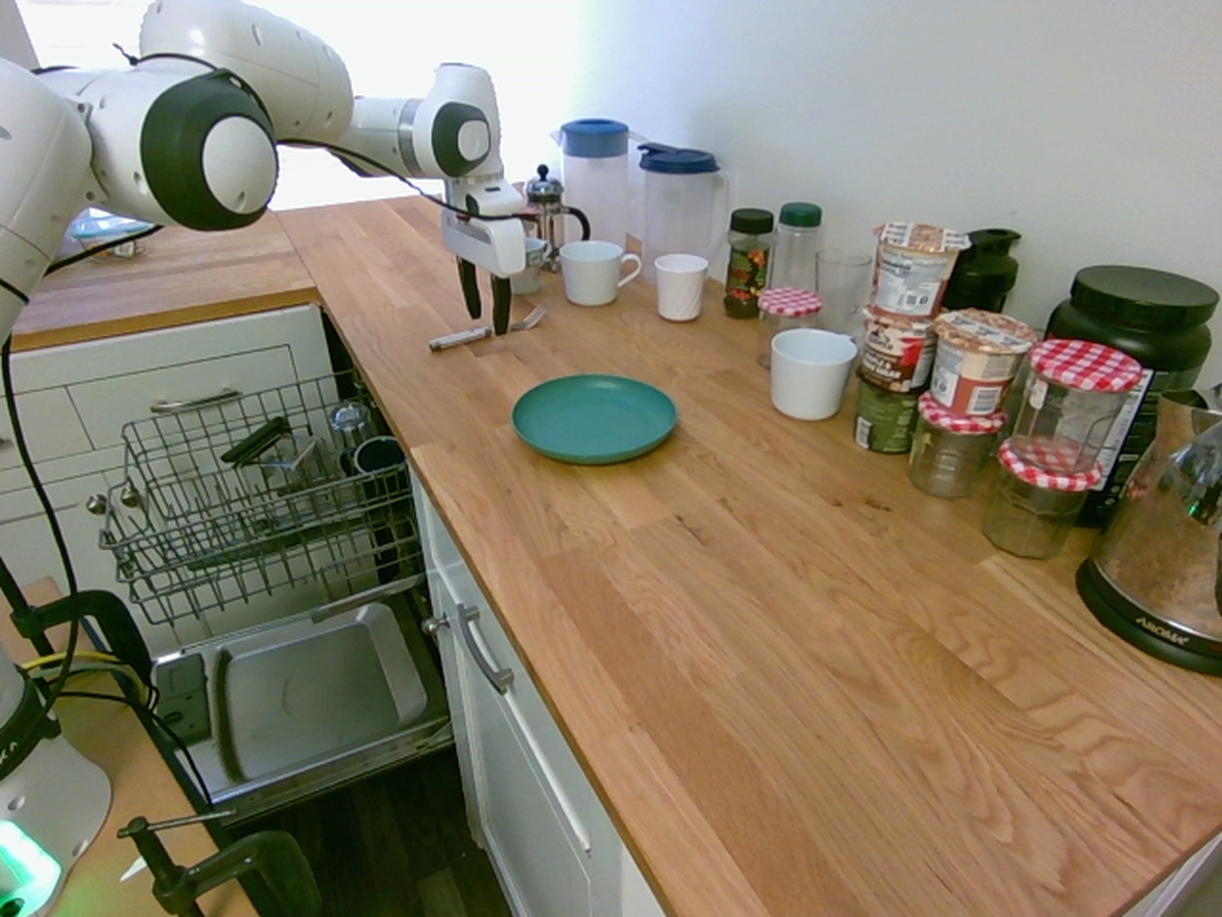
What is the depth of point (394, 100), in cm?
88.5
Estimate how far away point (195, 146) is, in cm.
51.2
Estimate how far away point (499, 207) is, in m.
0.955
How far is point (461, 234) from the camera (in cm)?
106.2
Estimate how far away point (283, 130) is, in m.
0.659
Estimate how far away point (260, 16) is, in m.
0.605
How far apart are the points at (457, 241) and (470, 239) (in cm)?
5.4
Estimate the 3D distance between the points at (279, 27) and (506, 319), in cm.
49.8
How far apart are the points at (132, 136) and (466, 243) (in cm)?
56.4
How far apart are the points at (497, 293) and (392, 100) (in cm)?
27.0
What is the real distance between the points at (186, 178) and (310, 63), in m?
0.198
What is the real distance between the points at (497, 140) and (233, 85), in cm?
46.1
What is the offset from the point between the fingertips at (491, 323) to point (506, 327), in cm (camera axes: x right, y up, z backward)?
2.9, -1.2, 3.7
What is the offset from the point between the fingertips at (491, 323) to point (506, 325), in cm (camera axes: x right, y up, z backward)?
2.9, -1.0, 3.9
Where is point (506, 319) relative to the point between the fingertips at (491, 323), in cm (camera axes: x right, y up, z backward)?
3.0, -0.3, 4.5
